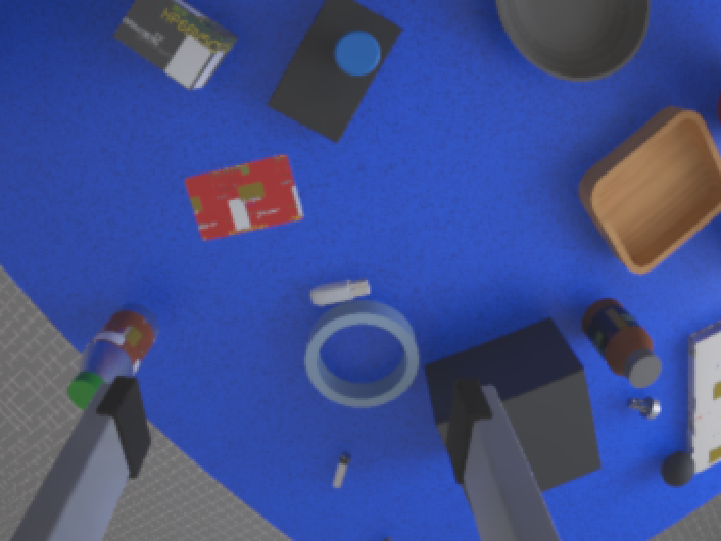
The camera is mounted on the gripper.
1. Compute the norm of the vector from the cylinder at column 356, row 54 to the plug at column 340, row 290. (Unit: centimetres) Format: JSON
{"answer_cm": 20.4}
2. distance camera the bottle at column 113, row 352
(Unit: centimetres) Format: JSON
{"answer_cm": 37.9}
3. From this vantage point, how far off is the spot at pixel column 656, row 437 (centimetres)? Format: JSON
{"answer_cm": 52.5}
